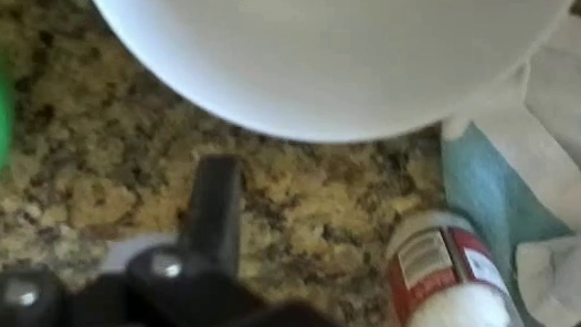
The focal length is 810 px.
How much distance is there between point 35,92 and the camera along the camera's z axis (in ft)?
1.075

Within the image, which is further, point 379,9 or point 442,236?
point 442,236

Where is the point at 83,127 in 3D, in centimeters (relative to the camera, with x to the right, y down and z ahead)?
(-8.5, -1.5, 33.5)

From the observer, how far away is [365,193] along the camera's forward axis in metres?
0.358

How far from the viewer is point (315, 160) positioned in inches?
13.75

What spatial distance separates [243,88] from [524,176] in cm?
14.5

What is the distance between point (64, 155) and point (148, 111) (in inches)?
1.58

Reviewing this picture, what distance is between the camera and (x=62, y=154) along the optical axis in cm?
33.9

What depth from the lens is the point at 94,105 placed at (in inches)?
13.06

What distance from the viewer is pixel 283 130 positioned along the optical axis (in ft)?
0.885

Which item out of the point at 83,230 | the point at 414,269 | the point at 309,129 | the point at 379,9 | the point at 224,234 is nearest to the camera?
the point at 224,234

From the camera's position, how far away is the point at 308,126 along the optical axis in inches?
10.76

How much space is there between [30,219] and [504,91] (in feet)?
0.673

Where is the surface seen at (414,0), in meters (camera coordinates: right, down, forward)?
(0.047, -0.062, 0.301)

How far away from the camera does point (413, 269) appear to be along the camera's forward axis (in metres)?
0.331

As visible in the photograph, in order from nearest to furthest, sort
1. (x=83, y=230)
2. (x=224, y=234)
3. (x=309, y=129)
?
1. (x=224, y=234)
2. (x=309, y=129)
3. (x=83, y=230)

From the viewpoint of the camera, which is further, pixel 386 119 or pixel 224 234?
pixel 386 119

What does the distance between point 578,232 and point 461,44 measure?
133 mm

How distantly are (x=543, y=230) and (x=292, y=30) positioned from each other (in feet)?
0.498

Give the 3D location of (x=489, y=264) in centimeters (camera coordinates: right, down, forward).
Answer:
(8.2, 4.1, 33.5)

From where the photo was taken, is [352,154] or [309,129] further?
[352,154]

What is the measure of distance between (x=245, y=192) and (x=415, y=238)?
0.246 feet

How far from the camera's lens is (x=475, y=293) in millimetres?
314
